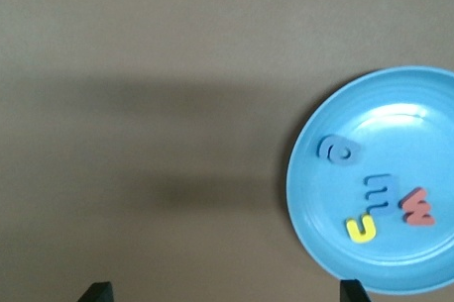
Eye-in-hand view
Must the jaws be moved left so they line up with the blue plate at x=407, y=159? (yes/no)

no

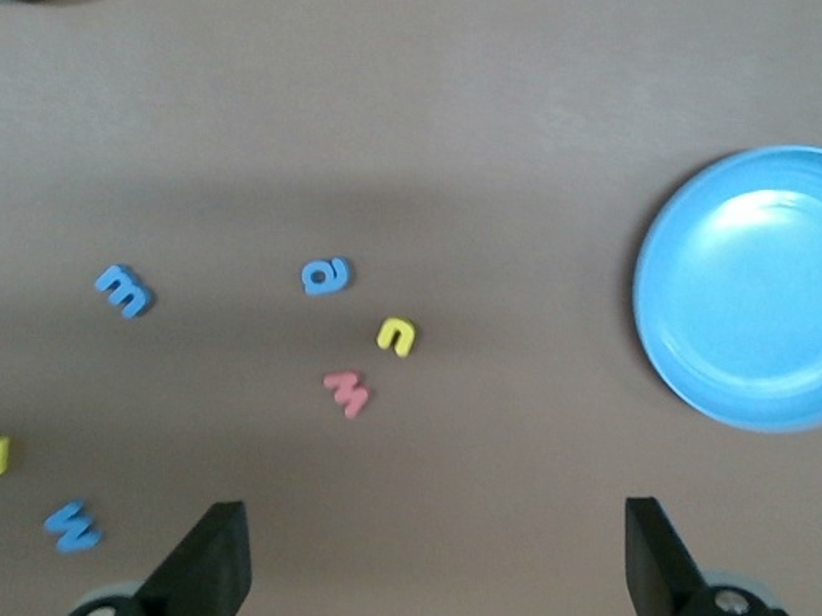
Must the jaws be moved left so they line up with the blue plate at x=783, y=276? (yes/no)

no

